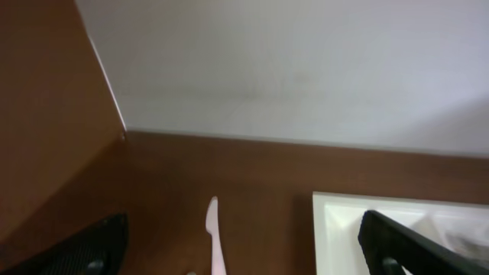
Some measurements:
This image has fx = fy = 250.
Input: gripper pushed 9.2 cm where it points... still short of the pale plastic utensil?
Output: yep
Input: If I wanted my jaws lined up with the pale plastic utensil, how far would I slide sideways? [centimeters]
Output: 4.2 cm left
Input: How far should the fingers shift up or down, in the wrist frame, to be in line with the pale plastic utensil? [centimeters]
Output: 26.4 cm down
